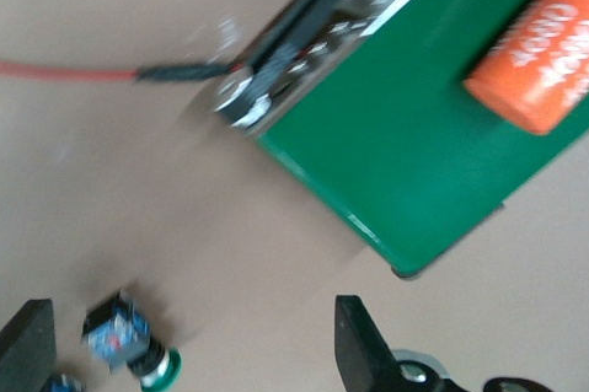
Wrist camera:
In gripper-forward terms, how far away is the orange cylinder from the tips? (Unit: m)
0.075
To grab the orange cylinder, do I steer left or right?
right
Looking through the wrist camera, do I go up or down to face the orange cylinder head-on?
up
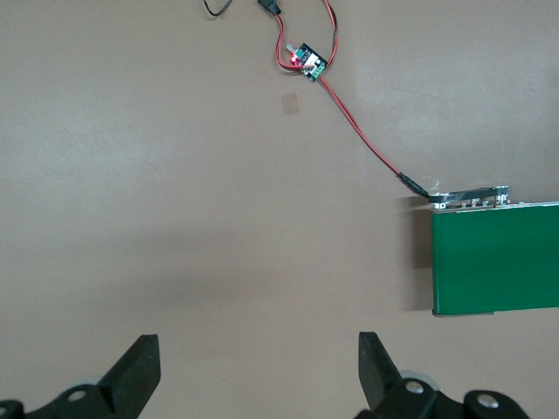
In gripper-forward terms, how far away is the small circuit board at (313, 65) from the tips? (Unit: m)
0.362
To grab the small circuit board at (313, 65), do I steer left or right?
right
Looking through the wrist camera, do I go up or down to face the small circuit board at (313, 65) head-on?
up
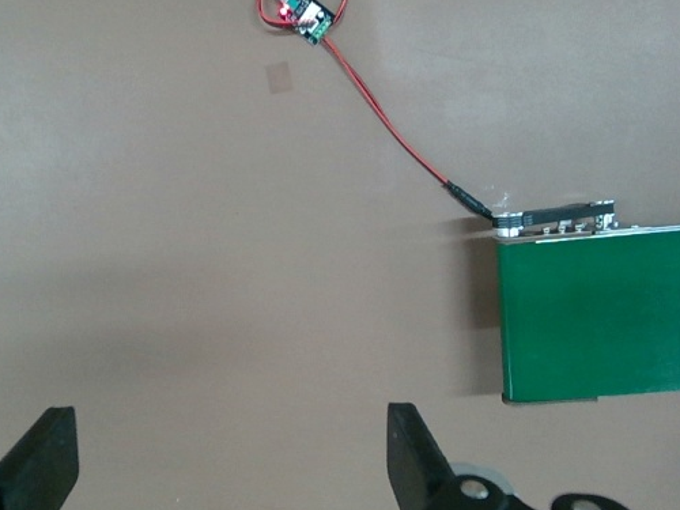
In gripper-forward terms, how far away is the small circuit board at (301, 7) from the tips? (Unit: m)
0.376
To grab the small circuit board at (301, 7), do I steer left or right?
right
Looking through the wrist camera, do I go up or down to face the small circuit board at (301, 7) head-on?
up
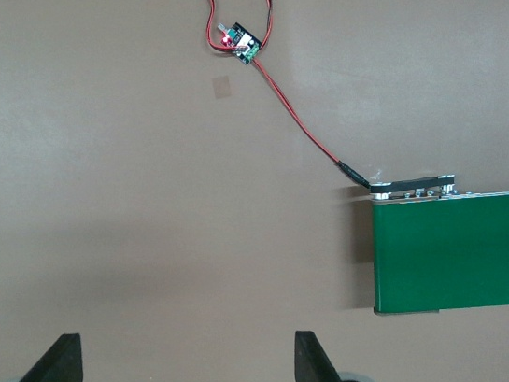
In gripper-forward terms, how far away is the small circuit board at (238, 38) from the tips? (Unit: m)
0.363
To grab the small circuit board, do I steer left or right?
right
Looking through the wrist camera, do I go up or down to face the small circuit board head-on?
up
